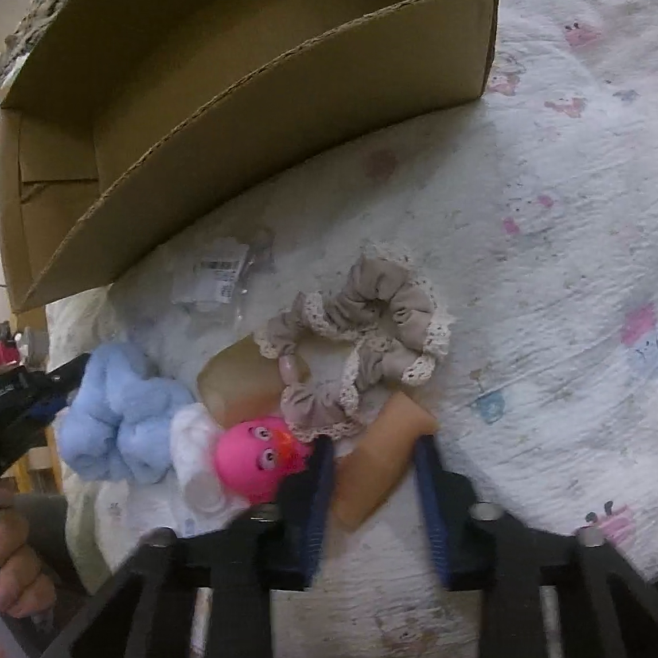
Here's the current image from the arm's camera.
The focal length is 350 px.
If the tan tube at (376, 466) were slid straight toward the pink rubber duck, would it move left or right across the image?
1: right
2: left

2

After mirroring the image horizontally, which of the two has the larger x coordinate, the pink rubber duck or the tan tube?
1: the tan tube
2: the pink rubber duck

2

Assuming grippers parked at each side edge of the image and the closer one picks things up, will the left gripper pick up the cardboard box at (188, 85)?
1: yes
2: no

1

